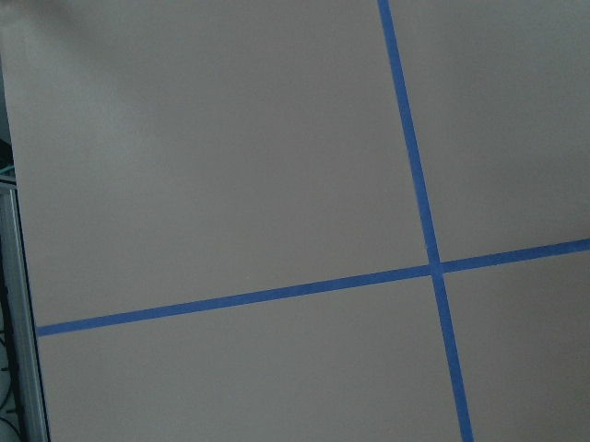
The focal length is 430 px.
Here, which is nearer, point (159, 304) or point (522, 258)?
point (522, 258)

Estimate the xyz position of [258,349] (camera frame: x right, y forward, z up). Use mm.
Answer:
(-34, 402, -119)

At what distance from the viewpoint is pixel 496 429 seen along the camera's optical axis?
1.223ft

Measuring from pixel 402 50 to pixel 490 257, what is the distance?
20.5 cm

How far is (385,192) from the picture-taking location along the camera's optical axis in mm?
392

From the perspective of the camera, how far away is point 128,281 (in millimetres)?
421

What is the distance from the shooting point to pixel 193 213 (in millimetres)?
415

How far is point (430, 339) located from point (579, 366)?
12.7 cm

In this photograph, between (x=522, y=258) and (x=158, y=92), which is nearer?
(x=522, y=258)

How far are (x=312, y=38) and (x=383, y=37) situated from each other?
2.61 inches

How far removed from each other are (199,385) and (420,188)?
27.8 centimetres

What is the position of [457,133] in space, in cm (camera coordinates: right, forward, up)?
(14.7, 38.6, 8.1)

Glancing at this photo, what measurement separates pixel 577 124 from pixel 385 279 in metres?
0.216

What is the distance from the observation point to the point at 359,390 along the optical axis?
0.389 m

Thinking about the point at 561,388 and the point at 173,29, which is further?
the point at 173,29

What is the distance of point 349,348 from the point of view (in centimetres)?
39.1

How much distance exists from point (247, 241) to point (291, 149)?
0.319 feet

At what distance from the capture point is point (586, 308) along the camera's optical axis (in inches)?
14.49

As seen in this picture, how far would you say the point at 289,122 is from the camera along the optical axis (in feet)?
1.335

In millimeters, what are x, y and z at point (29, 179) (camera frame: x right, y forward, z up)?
(-273, 439, 45)

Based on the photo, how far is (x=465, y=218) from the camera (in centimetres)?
38.3
